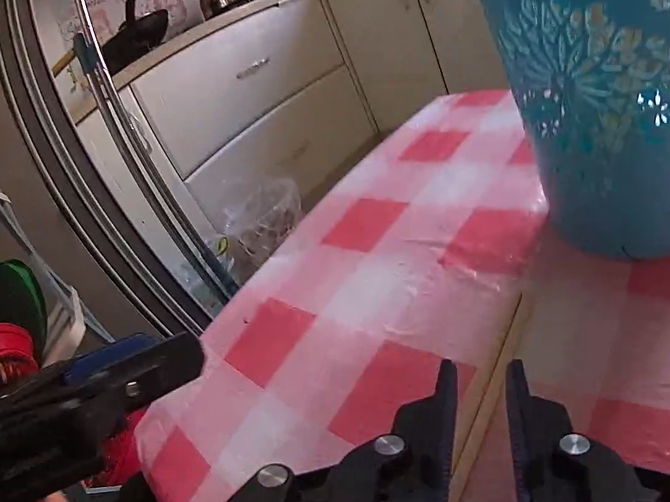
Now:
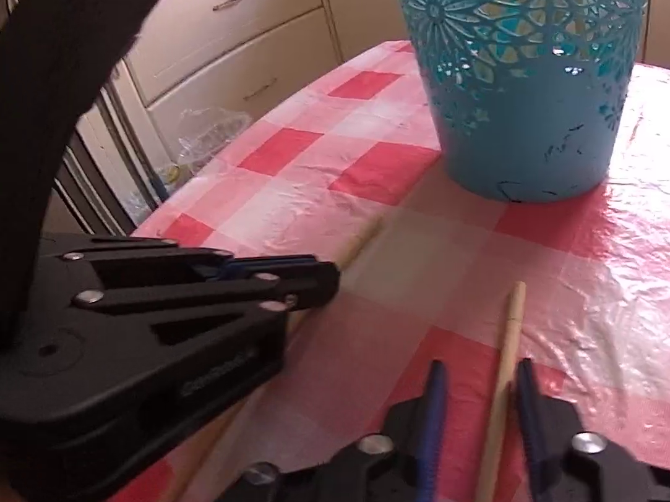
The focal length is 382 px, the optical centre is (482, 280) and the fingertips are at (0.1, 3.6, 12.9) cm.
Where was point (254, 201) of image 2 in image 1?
[355, 281]
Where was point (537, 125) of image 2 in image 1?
[662, 188]
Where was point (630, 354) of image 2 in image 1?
out of view
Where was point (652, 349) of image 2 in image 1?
out of view
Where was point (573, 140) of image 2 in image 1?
out of view
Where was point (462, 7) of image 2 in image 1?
[595, 80]
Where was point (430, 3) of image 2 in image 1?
[556, 74]
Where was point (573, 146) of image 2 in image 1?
out of view
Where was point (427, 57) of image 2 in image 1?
[548, 126]
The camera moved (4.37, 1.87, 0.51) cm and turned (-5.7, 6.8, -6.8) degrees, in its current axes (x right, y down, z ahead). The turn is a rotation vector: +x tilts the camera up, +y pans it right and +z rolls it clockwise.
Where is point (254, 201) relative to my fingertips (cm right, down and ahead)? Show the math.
Match in image 1: (355, 281)
Lens distortion: too large to triangulate
Estimated depth ~ 21.2 cm
Right of the camera ~ -14.8 cm
Down from the camera ~ -5.1 cm
Offset = (right, down, depth) - fingertips = (-14.8, -5.1, 21.2) - (0.1, 3.6, 12.9) = (-14.9, -8.7, 8.3) cm
If I closed now, would that point be between the fingertips? no
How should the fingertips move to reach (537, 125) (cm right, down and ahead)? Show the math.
Match in image 1: (662, 188)
Lens distortion: too large to triangulate
Estimated depth ~ 15.3 cm
Right of the camera ~ 2.3 cm
Down from the camera ~ -6.6 cm
Offset = (right, down, depth) - fingertips = (2.3, -6.6, 15.3) - (0.1, 3.6, 12.9) = (2.2, -10.2, 2.4) cm
If I closed now, would that point be between the fingertips? no
